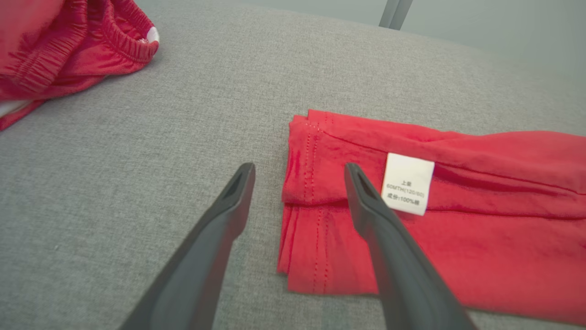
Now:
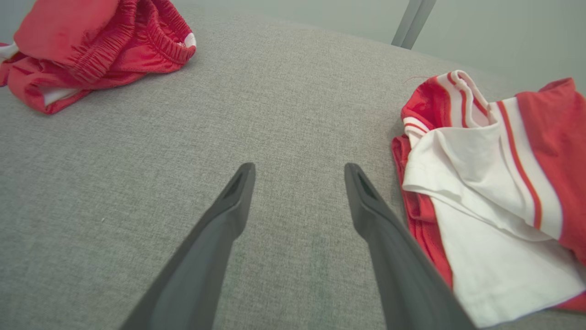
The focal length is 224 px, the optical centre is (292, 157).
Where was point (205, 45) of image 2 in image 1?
[172, 40]
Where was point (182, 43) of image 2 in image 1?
[144, 39]
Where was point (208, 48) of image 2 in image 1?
[175, 42]
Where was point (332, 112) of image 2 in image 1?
[313, 104]
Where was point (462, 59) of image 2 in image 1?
[452, 37]
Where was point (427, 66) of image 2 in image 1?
[416, 46]
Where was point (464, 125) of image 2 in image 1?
moved
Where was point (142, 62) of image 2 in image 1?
[99, 64]
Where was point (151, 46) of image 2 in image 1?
[108, 46]
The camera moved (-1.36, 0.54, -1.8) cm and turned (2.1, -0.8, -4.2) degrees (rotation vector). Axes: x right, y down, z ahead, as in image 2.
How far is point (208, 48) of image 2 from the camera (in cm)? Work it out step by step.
Match in image 1: (175, 42)
Lens distortion: small
With the camera's turn undone = (175, 42) rotated by (-2.1, 0.8, 4.2) degrees = (189, 45)
Disparity in x = 189 - 208 = -19 px
Pixels from centre = 189 - 292 = -103 px
Depth = (focal length * move right - pixels from centre * move ahead) / disparity = (224 * (-1.36) - (-103) * (-1.8)) / (-19) = (-304.64 - 185.4) / (-19) = -490.04 / (-19) = 25.8 cm
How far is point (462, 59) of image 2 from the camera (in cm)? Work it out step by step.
Match in image 1: (452, 37)
Lens distortion: too large to triangulate
Depth: about 67.5 cm
